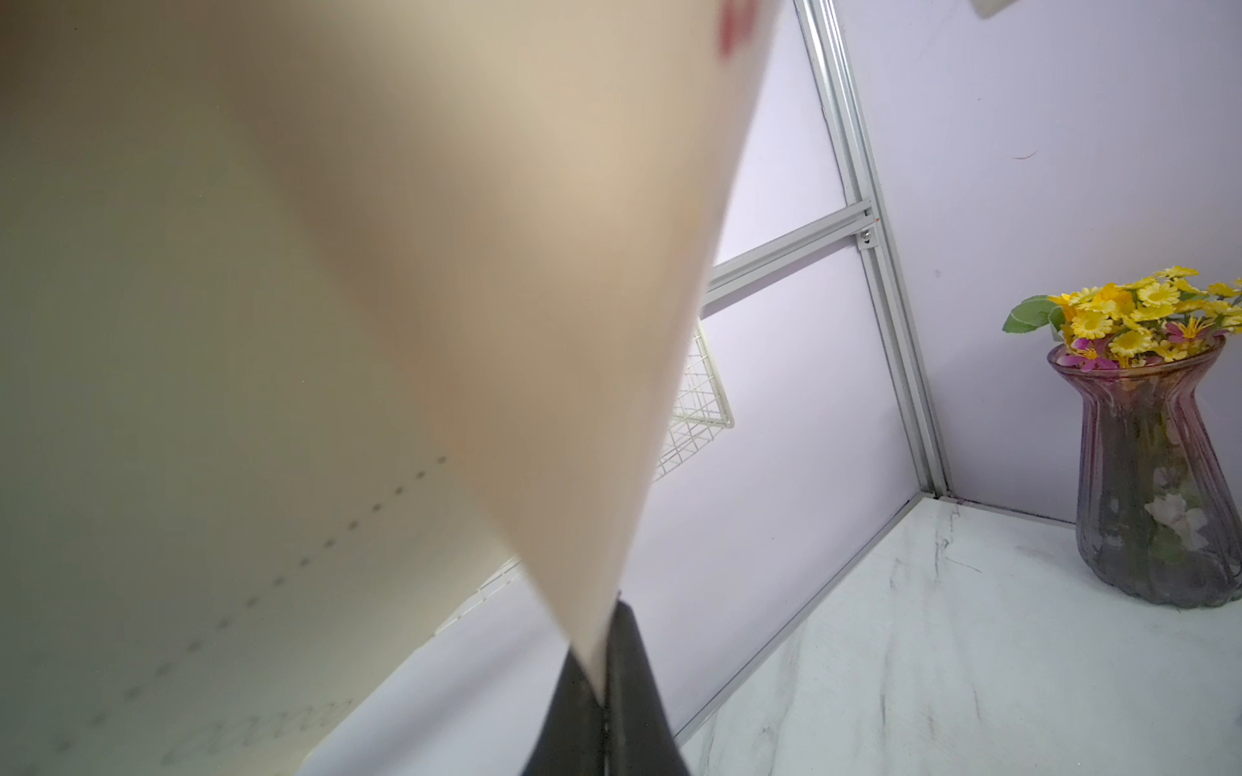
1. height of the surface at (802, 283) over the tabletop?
33.3 centimetres.
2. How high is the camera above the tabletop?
41.9 centimetres.
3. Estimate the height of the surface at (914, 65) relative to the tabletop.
50.6 centimetres.
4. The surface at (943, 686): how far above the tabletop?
0.0 centimetres.
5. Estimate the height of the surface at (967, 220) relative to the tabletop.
33.3 centimetres.
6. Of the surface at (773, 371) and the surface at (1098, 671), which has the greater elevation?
The surface at (773, 371).
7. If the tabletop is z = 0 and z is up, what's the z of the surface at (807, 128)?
49.7 centimetres.
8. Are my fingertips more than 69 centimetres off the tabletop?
No.
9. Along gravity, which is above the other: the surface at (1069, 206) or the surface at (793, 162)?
The surface at (793, 162).
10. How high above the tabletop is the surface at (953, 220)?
33.7 centimetres.
